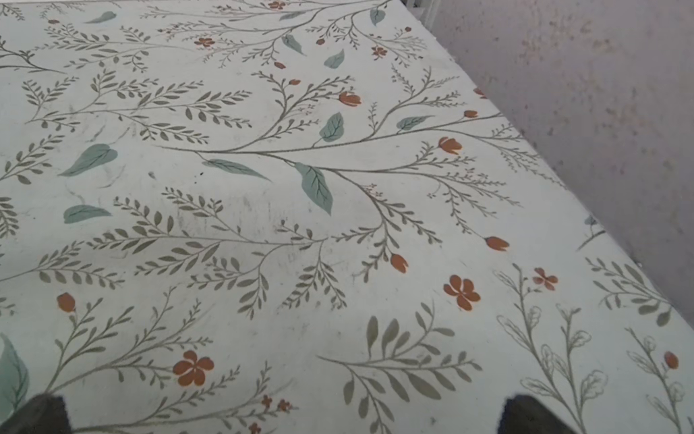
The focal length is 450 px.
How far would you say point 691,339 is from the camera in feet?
0.773

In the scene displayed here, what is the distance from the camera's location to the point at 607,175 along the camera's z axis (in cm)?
33.6

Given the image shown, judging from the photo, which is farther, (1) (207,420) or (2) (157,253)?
(2) (157,253)

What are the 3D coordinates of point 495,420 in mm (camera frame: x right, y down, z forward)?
(55, 72, 195)

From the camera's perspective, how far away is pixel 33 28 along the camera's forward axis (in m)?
0.314

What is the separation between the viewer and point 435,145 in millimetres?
299

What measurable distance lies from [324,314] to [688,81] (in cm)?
24.4

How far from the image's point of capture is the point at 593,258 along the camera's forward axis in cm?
25.7

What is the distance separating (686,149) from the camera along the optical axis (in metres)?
0.287

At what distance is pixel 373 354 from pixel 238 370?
0.187ft

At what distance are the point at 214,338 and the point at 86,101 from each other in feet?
0.598

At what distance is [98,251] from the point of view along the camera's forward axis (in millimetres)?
205

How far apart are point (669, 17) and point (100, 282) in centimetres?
34.1

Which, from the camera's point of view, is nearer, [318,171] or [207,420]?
[207,420]

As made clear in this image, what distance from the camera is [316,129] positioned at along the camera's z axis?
290 millimetres

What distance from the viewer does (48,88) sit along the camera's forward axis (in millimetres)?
273

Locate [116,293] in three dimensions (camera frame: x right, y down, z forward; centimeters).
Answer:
(-10.4, 3.2, 19.5)

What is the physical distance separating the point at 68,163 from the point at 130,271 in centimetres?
8.4

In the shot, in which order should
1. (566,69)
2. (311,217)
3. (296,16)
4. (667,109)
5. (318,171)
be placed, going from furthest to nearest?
1. (296,16)
2. (566,69)
3. (667,109)
4. (318,171)
5. (311,217)

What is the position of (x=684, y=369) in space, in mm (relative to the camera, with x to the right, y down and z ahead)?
(143, 59, 225)

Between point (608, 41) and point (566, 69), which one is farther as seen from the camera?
point (566, 69)

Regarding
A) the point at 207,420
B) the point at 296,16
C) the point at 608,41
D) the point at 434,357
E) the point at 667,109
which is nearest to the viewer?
the point at 207,420

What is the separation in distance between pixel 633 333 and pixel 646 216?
11.3cm
